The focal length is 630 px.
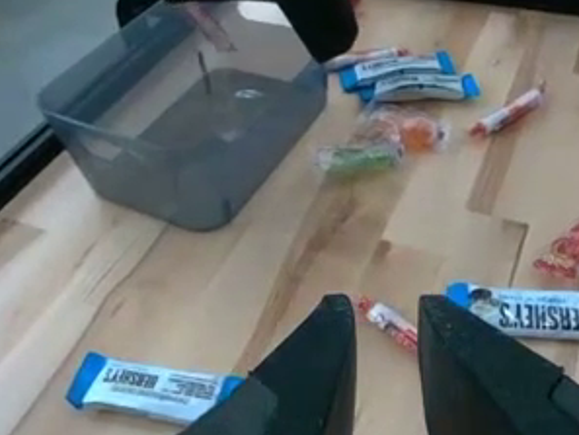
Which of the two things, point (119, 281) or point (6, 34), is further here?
point (6, 34)

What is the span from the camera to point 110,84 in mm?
480

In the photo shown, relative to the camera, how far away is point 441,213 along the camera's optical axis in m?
0.419

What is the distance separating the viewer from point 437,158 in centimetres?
45.7

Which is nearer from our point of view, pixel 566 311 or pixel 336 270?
pixel 566 311

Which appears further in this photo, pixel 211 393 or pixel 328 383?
pixel 211 393

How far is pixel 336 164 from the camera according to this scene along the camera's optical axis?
1.497 feet

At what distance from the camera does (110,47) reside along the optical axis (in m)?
0.475

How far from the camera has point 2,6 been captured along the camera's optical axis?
276.9cm

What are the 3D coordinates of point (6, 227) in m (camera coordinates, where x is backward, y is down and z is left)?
(-0.463, 0.007, 0.201)

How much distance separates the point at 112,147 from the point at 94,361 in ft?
0.433

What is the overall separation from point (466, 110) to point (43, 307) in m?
0.339

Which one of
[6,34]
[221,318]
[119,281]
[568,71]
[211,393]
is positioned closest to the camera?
[211,393]

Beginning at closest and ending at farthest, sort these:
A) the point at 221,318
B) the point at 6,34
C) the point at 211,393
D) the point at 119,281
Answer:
the point at 211,393 → the point at 221,318 → the point at 119,281 → the point at 6,34

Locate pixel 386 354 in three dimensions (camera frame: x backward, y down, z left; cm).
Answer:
(-35.1, 7.6, -5.5)

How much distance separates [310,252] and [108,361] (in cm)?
13.8

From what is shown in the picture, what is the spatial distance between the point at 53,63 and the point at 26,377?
2235 mm

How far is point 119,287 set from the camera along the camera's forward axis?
0.410 meters

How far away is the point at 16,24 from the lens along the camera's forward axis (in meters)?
2.637

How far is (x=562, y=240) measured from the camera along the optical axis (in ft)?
1.234

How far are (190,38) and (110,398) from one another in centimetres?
32.3

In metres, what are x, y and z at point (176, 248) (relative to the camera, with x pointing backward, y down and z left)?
(-0.429, 0.021, 0.075)

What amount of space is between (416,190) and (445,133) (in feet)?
0.215
